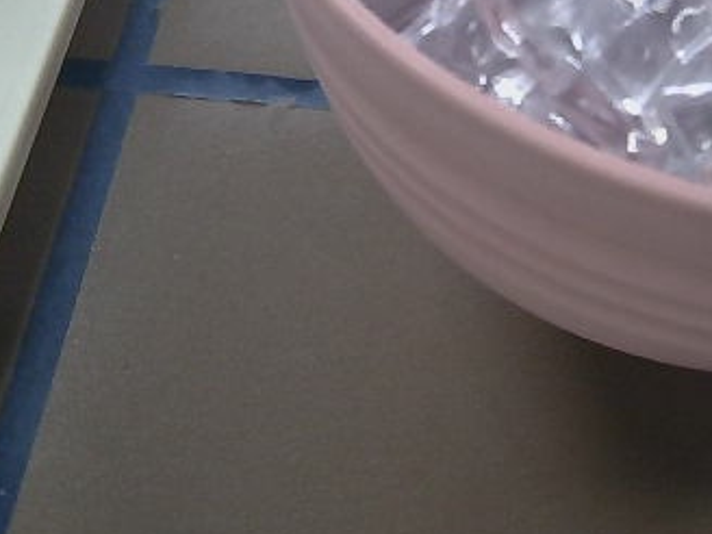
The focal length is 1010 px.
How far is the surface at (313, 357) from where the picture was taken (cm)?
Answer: roughly 24.1 centimetres
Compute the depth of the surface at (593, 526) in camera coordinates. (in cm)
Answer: roughly 21.9 centimetres
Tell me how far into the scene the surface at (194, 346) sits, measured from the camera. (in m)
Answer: roughly 0.244 metres
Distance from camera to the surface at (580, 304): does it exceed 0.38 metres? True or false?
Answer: false
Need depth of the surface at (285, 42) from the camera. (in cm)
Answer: roughly 28.4 centimetres
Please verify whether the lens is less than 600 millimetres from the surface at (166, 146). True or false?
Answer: true
